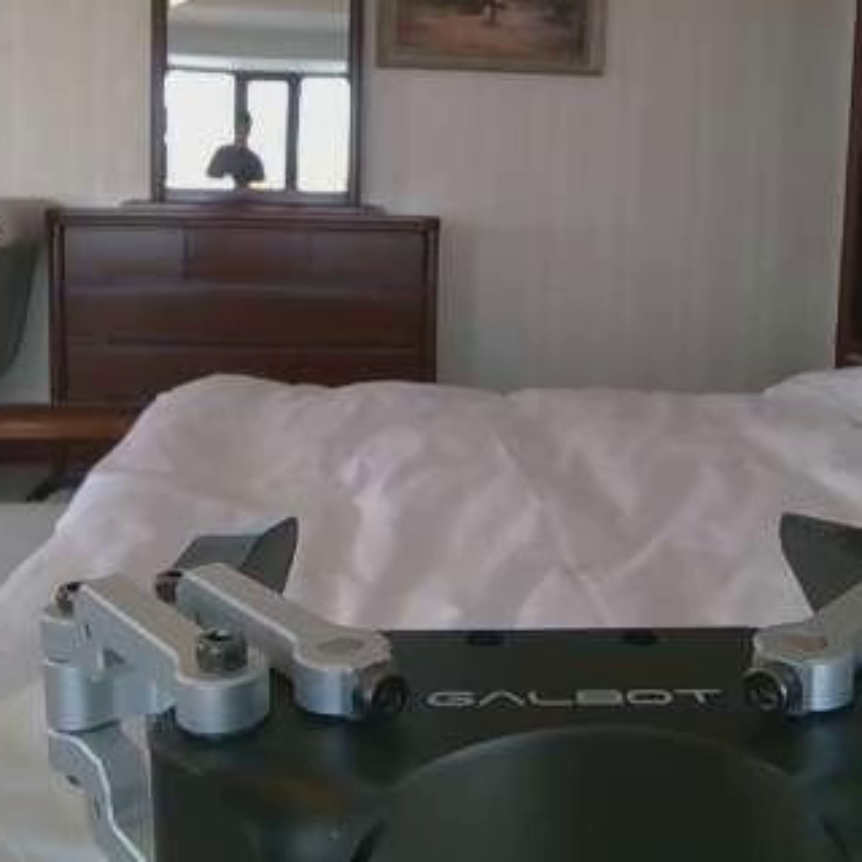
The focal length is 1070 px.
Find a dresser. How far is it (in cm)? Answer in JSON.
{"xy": [171, 294], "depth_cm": 316.7}
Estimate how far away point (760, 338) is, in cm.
398.2
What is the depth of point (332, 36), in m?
3.618
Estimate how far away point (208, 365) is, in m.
3.194
